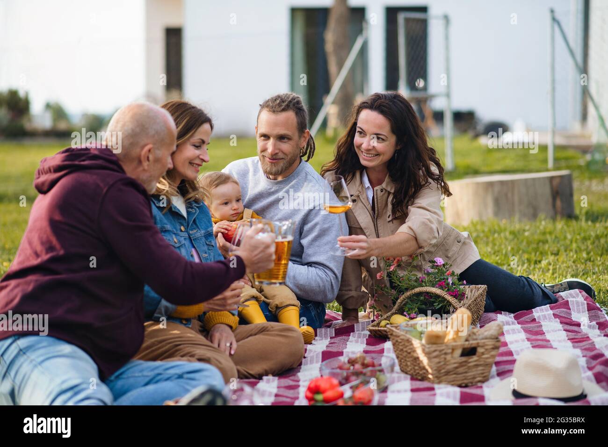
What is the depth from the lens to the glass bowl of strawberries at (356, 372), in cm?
356.9
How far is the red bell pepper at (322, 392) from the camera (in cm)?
324.4
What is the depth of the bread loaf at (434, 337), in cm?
360.7
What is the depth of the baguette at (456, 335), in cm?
364.6
